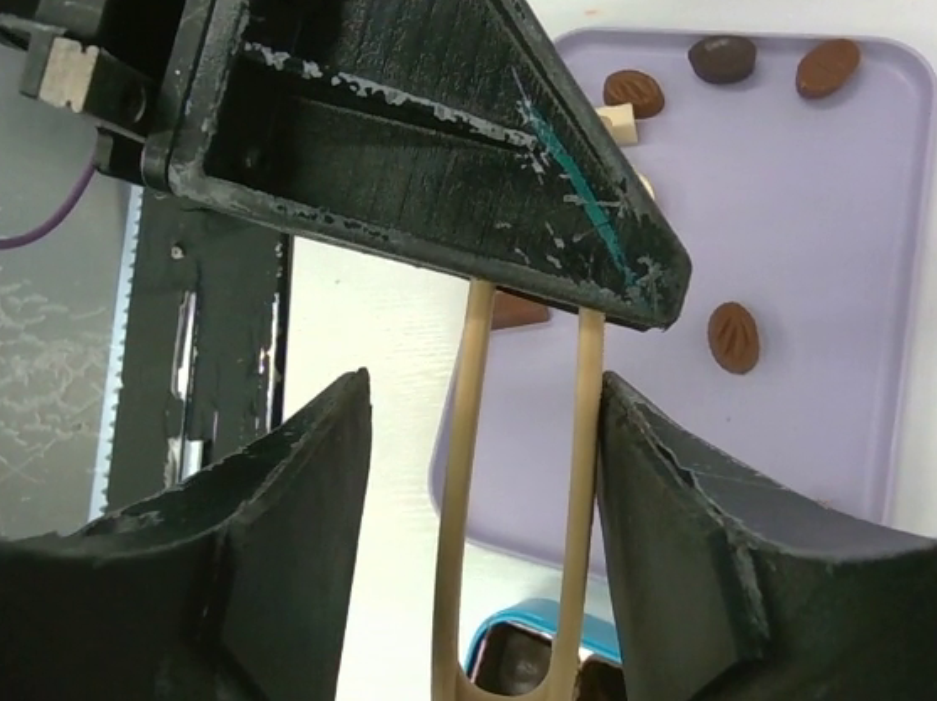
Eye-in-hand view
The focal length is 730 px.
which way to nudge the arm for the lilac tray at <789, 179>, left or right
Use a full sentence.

Relative to the gripper, the lilac tray at <789, 179> is on the right.

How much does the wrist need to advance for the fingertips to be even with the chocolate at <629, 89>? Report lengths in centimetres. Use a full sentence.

The approach-axis offset between the TCP and the chocolate at <629, 89> is 27.7 centimetres.

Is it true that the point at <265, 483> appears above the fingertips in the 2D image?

No.

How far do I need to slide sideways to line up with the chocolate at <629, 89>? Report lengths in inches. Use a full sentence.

The TCP must translate sideways to align with the chocolate at <629, 89>, by 3.3 inches right.

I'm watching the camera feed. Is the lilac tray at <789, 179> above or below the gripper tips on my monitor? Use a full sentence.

The lilac tray at <789, 179> appears above the gripper tips in the image.

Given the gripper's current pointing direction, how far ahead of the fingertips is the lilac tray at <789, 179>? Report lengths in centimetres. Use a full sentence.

In the gripper's forward direction, the gap from the tips to the lilac tray at <789, 179> measures 21.6 centimetres.

